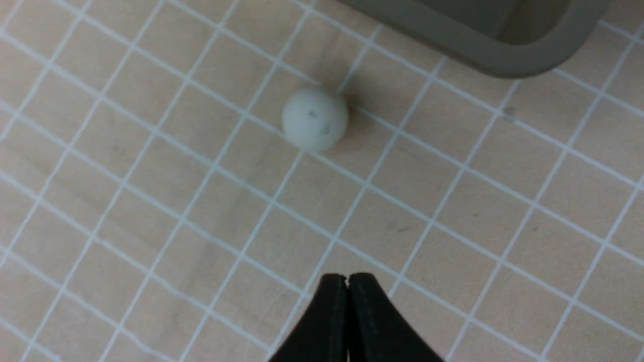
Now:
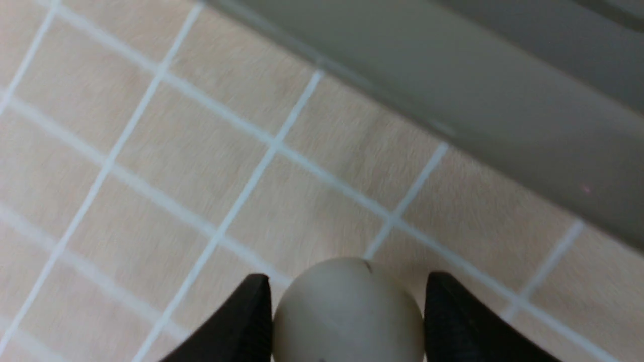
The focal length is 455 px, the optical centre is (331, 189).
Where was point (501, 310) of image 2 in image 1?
[386, 135]
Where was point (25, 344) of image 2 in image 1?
[136, 183]
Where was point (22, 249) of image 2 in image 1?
[134, 130]
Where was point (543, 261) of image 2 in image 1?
[404, 109]
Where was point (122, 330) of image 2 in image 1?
[193, 168]
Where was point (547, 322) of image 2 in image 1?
[408, 138]
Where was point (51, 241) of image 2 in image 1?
[151, 124]
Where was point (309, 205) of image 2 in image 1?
[290, 93]
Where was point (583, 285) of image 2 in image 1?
[423, 118]
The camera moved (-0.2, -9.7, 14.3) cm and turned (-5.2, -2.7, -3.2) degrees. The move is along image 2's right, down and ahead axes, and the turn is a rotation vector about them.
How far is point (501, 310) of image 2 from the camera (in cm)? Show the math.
Same point in image 1: (386, 135)
Lens distortion: small
With the camera's turn undone = (386, 135) rotated by (5.2, 2.7, 3.2) degrees = (413, 96)
Parallax in y = 96 - 310 = -214 px
Pixels from centre = 96 - 189 = -93 px
Depth = (focal length · move down - pixels from centre · move ahead) / parallax = (455 · (-9.7) - (-93) · 14.3) / (-214) = (-4413.5 - (-1329.9)) / (-214) = -3083.6 / (-214) = 14.4 cm
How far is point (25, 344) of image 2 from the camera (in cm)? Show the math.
Same point in image 1: (136, 183)
Lens distortion: small
With the camera's turn undone = (136, 183) rotated by (5.2, 2.7, 3.2) degrees = (162, 132)
Parallax in y = 132 - 344 = -212 px
Pixels from centre = 132 - 189 = -57 px
Depth = (focal length · move down - pixels from centre · move ahead) / parallax = (455 · (-9.7) - (-57) · 14.3) / (-212) = (-4413.5 - (-815.1)) / (-212) = -3598.4 / (-212) = 17.0 cm
